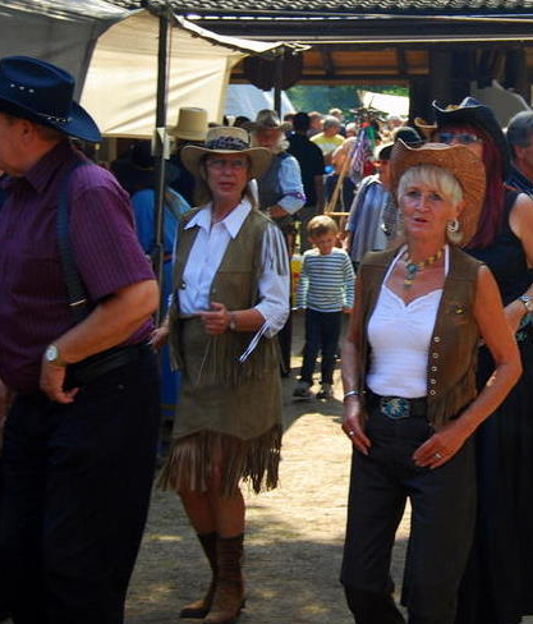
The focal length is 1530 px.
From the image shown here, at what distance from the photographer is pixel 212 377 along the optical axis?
5699 millimetres

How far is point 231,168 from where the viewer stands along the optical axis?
19.3 feet

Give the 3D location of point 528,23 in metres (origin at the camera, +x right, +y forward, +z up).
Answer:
(3.11, 18.12, 3.42)

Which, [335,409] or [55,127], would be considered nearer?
[55,127]

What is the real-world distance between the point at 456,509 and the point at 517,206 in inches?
56.1

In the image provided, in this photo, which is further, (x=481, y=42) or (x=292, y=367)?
(x=481, y=42)

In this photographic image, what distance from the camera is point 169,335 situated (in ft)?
19.3

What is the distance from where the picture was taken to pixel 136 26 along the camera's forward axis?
28.1 ft

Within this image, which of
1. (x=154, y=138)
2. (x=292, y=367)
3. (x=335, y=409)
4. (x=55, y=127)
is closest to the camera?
(x=55, y=127)

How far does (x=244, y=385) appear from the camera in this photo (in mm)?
5729

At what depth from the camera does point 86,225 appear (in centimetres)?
401

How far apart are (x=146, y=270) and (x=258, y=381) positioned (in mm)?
1734

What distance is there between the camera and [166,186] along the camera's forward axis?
337 inches

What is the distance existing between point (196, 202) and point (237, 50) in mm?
3879

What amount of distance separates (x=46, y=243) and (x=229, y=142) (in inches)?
77.0

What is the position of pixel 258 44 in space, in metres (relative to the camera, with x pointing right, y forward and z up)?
(-0.06, 11.01, 1.93)

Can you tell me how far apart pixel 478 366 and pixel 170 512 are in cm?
277

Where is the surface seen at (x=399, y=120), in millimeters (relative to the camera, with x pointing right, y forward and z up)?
(1874, 21513, 2693)

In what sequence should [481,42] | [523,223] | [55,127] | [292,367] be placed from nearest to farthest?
[55,127], [523,223], [292,367], [481,42]

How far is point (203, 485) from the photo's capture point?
565 centimetres

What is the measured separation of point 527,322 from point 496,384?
1.18 metres

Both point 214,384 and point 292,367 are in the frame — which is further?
point 292,367

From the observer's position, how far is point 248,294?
19.0ft
